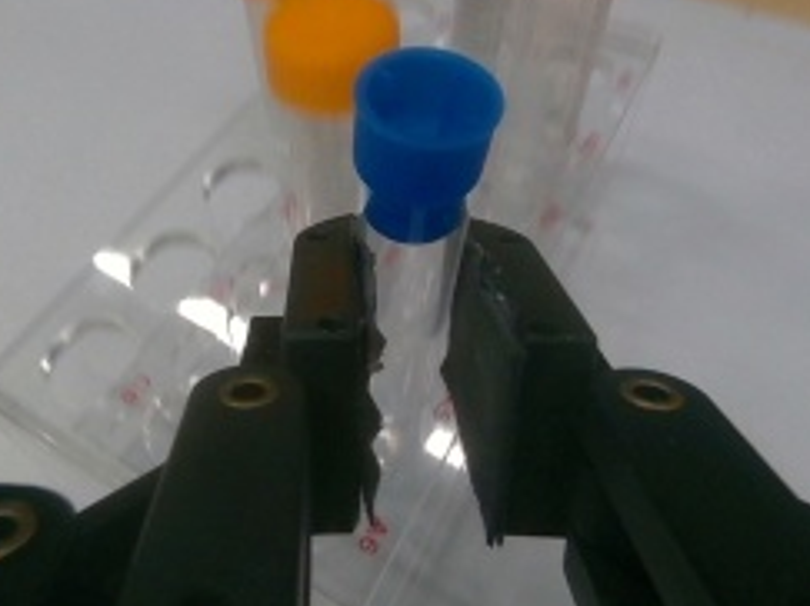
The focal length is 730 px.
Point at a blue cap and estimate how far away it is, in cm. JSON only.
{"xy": [428, 91], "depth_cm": 6.5}
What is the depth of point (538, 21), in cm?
13.8
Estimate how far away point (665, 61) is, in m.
0.283
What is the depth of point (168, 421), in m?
0.126
